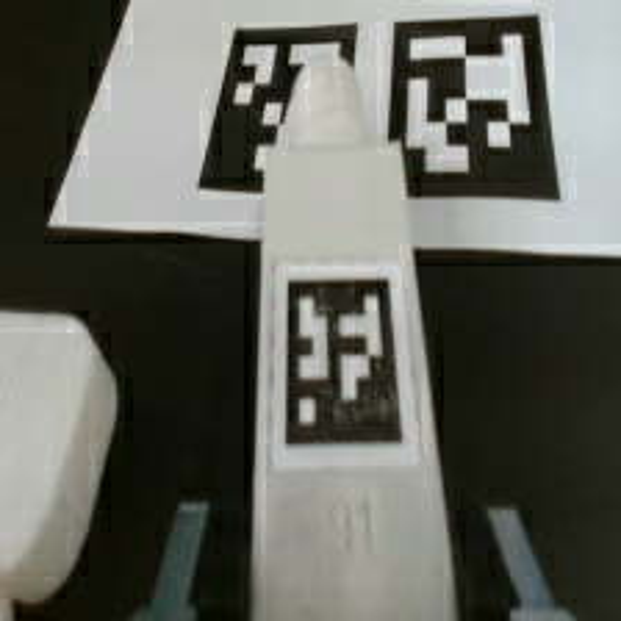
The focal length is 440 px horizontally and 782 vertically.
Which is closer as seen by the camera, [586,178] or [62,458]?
[62,458]

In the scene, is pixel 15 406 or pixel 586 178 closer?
pixel 15 406

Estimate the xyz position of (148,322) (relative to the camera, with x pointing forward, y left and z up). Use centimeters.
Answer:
(12.9, 4.9, -0.3)

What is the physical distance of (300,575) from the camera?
6.4cm

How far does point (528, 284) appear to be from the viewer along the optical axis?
0.115 m

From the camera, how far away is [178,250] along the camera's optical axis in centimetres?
13.7

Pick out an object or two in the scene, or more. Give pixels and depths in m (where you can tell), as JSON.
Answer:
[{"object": "marker board", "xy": [153, 140], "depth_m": 0.157}, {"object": "white square chair leg", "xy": [342, 306]}]

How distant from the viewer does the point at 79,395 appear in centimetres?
9.8

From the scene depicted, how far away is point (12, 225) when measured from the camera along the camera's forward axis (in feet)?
0.499

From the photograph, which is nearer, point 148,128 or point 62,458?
point 62,458

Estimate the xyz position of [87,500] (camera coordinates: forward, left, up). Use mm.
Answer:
(98, 51, -24)

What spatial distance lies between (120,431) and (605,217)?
0.135m

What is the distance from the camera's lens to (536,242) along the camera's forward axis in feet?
0.391

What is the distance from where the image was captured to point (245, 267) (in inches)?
5.16

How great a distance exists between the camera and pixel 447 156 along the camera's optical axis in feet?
0.440

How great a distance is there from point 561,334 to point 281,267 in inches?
2.90

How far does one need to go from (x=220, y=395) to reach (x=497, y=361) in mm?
71

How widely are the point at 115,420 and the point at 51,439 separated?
0.025 metres
